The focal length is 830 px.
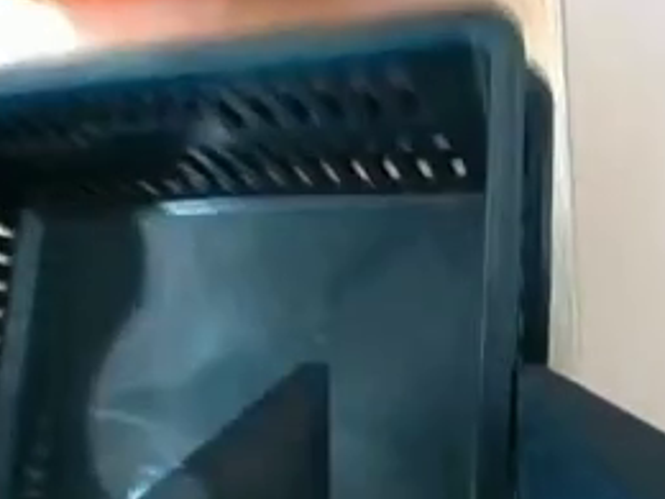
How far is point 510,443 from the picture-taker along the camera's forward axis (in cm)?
11.5

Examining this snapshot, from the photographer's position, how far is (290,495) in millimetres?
72

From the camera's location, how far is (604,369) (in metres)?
0.329

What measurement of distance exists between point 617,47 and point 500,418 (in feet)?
0.887

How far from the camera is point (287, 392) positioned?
0.308 ft

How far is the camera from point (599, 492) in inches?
2.96

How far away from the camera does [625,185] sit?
0.336 m

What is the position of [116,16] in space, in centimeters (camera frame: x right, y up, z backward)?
(-6.4, 6.8, -24.5)

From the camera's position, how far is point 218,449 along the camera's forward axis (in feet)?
0.257

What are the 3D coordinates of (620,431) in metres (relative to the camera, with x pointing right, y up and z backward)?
(0.029, -0.018, -0.082)

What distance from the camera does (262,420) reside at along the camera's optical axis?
86 mm

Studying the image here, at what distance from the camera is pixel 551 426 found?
0.287 feet

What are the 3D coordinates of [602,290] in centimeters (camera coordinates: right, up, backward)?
(10.9, -1.7, -33.4)
